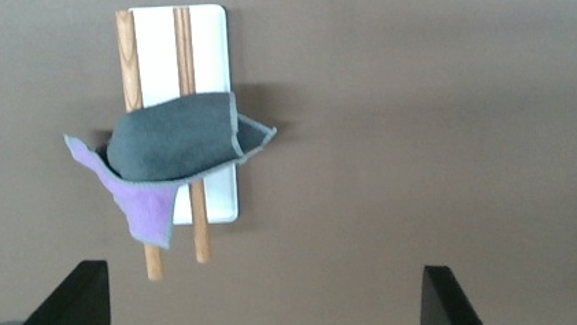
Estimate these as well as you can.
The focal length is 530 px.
the purple cloth seen at (145, 203) along-axis offset from the jaw tips:
28.9 centimeters.
the purple cloth seen at (145, 203) offset from gripper (L/R):
Left 12.3 centimeters.
